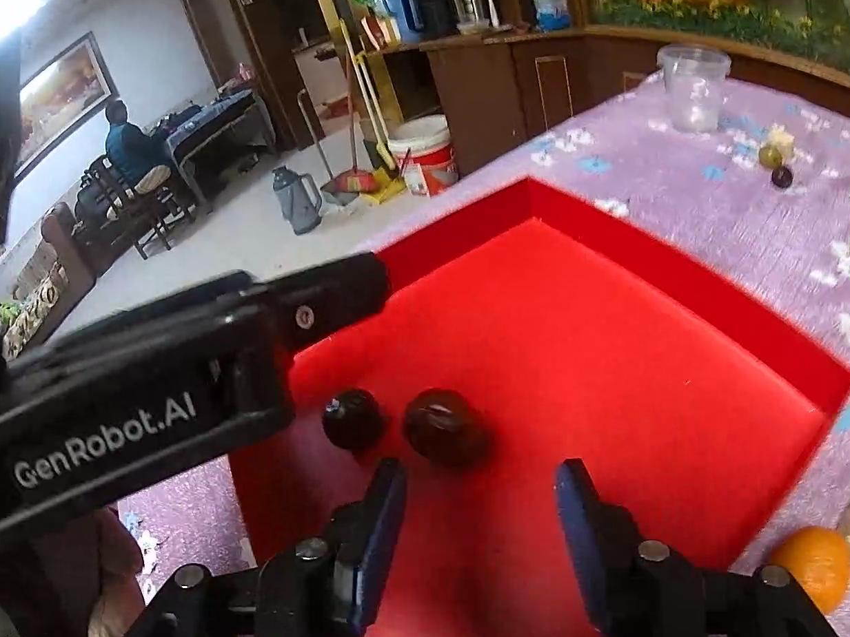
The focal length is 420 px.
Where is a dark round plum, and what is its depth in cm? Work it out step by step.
Location: (352, 418)
Endpoints: (339, 393), (367, 450)
Size in pixels = √((367 − 339)² + (450 − 393)²) = 64 px
True size ≈ 2.9 cm
Distance from the camera = focal length × true size ÷ size in pixels = 420 × 2.9 ÷ 64 = 19.0 cm
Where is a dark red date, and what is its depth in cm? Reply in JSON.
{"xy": [445, 426], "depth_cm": 16.1}
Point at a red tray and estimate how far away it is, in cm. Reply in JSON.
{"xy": [692, 290], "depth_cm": 19.9}
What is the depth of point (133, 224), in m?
2.430
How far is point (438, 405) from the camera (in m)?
0.164
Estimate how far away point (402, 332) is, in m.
0.238
